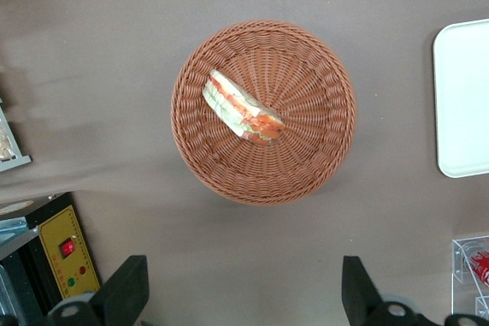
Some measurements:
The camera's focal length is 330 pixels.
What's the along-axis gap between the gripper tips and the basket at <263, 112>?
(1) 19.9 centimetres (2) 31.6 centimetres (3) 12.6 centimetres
2
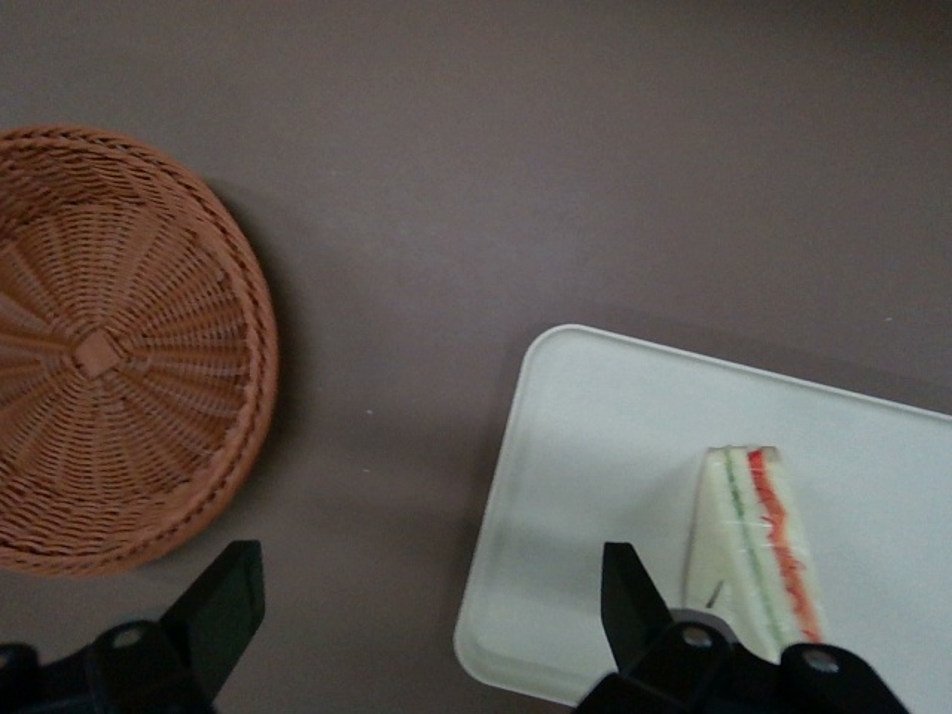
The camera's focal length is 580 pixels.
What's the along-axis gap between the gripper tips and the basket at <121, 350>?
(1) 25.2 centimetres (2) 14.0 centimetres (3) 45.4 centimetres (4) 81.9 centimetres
1
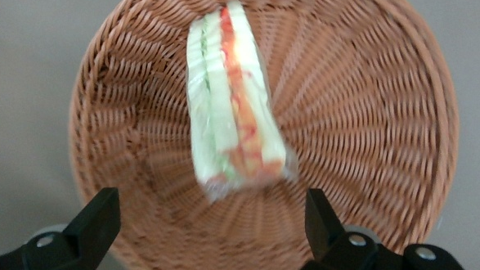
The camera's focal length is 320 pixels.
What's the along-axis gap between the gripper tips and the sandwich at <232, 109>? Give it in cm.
2.1 centimetres
